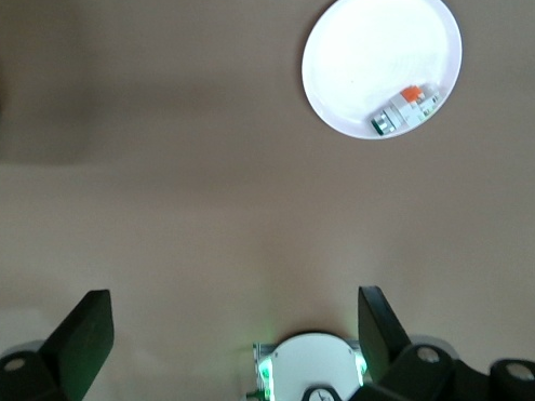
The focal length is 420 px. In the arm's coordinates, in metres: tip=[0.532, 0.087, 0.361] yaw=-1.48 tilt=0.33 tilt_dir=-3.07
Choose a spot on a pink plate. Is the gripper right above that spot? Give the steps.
Pink plate: at (369, 44)
Going straight down, the gripper lands at: (252, 61)
Gap right in the picture: about 0.135 m
Gap up in the picture: about 0.019 m
Picture right, in the arm's axes = (cos(yaw), sin(yaw)) = (cos(-1.48), sin(-1.48)) = (0.091, -0.996)
Picture up, in the arm's axes = (-sin(yaw), cos(yaw)) = (0.996, 0.091)
Move = gap right * picture right + gap up * picture up = 0.135 * (0.091, -0.996) + 0.019 * (0.996, 0.091) = (0.031, -0.133) m
New position = tip + move = (0.532, 0.087) + (0.031, -0.133) = (0.563, -0.046) m
Distance to move = sqrt(0.031^2 + (-0.133)^2) = 0.137 m
Lined up (within 0.02 m)? 0.137 >= 0.02, so no
